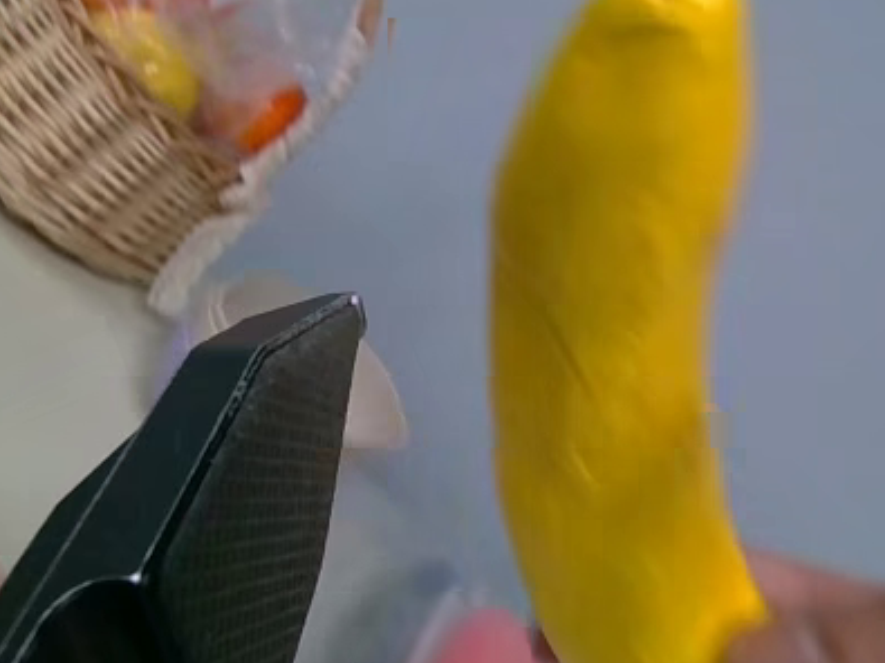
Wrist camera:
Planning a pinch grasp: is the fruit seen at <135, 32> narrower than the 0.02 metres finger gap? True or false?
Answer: false
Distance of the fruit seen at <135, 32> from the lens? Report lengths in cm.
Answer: 50.8 centimetres from the camera.
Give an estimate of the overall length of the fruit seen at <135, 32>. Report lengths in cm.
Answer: It's about 6.9 centimetres long.
